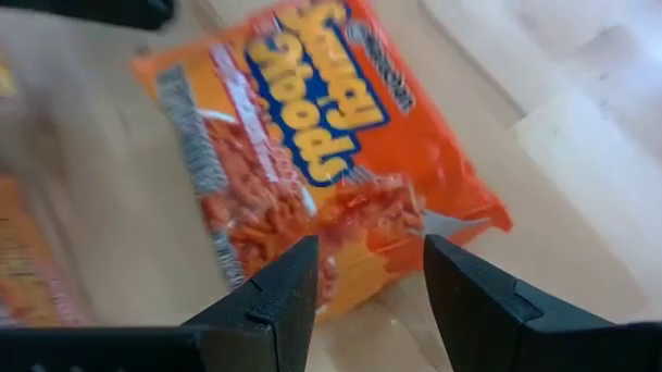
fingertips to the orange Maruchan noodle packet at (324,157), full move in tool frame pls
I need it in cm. 1.9 cm left, 2.1 cm up and 4.1 cm forward in the hand's frame.
